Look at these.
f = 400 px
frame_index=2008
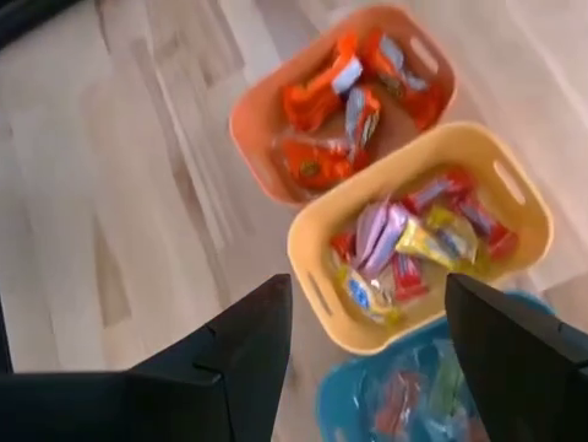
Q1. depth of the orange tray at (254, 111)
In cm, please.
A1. Approximately 32.1 cm

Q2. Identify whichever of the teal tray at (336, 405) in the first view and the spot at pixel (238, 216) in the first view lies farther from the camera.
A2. The spot at pixel (238, 216) in the first view

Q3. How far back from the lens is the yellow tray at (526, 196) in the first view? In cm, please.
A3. Approximately 23.8 cm

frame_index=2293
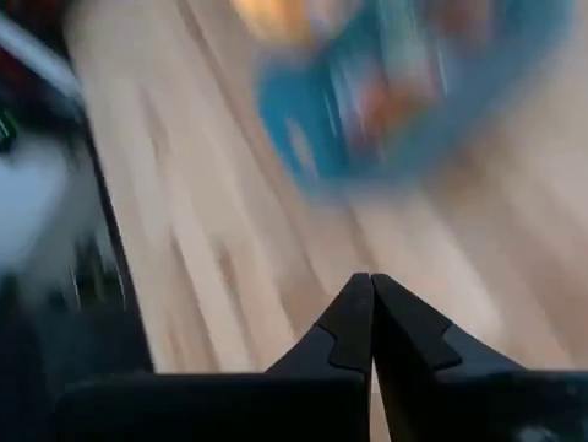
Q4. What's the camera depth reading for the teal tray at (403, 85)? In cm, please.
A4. Approximately 22.2 cm

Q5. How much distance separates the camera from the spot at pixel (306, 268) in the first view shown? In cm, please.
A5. Approximately 28.2 cm

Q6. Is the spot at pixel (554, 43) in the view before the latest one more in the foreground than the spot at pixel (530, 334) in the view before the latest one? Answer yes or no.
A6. No

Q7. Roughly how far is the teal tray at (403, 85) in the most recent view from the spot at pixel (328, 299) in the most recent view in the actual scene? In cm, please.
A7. Approximately 14.2 cm

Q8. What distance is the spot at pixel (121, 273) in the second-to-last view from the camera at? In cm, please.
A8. Approximately 38.4 cm

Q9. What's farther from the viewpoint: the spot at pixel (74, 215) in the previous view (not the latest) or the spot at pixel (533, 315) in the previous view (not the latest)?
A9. The spot at pixel (74, 215) in the previous view (not the latest)

